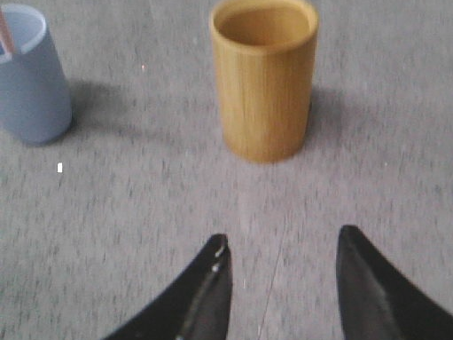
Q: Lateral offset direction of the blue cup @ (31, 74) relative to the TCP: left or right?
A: Confirmed: left.
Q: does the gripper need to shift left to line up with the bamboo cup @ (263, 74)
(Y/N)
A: Y
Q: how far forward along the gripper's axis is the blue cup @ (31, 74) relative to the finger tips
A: 23.8 cm along the approach axis.
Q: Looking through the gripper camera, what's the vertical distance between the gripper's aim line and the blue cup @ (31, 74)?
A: Target offset 0.3 cm up.
